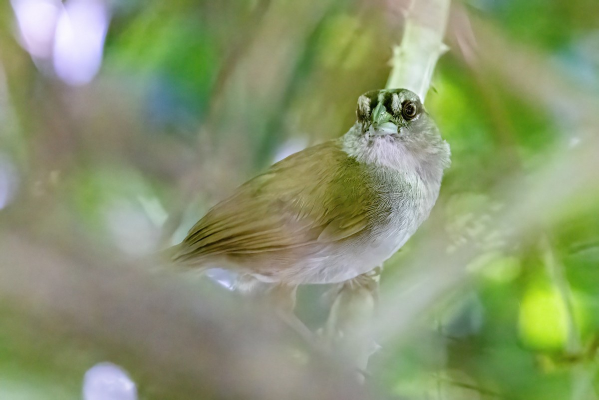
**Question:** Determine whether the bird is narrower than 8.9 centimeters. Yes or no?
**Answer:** Yes.

